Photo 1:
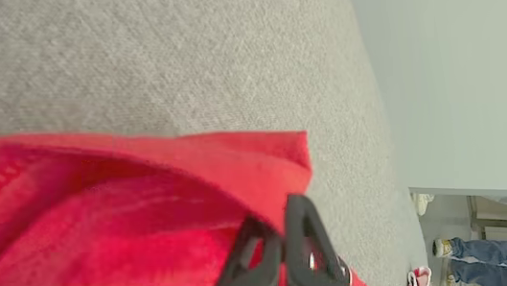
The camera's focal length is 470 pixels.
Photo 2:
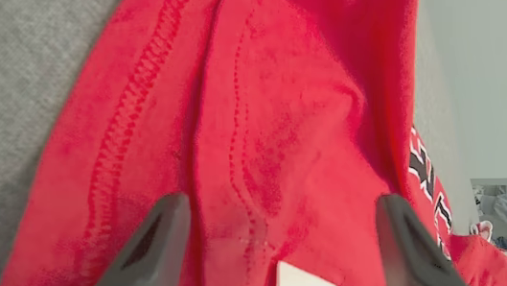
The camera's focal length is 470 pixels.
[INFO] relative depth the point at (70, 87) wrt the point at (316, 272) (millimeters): -60
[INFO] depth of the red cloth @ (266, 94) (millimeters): 144
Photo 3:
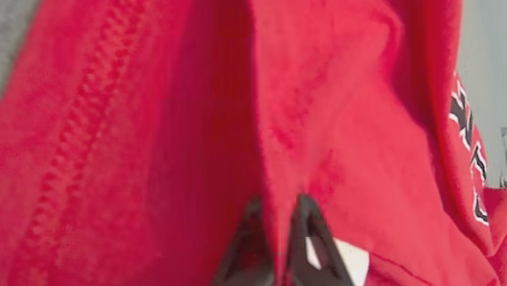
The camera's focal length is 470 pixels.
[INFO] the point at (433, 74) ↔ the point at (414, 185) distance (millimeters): 44
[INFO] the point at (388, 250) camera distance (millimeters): 156
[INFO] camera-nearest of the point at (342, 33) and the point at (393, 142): point at (342, 33)
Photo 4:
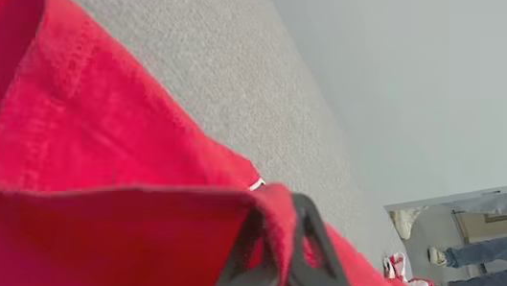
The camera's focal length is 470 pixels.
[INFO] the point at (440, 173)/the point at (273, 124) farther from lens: point at (440, 173)
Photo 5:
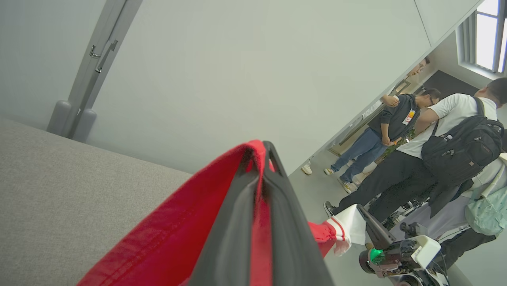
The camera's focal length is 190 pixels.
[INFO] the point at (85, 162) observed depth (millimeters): 351
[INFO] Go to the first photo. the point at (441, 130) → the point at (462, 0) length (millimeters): 238
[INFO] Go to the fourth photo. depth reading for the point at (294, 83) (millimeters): 343
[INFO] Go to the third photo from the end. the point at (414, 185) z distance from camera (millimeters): 187
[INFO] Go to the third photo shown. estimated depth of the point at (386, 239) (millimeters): 155
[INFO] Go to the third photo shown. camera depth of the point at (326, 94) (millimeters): 130
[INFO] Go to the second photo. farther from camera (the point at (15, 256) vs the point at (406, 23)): point at (406, 23)
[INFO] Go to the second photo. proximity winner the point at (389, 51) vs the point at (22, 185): point at (22, 185)
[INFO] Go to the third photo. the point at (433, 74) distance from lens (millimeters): 181
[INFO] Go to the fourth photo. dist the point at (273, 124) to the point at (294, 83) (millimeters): 61
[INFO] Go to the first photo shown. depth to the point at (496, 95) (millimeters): 703
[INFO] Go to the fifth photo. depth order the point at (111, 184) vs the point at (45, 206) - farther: point at (111, 184)
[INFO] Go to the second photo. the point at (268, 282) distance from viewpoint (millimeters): 132
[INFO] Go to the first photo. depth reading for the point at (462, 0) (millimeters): 631
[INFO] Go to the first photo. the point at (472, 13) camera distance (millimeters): 638
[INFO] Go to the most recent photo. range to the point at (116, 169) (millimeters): 382
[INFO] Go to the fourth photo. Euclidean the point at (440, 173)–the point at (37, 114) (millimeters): 837
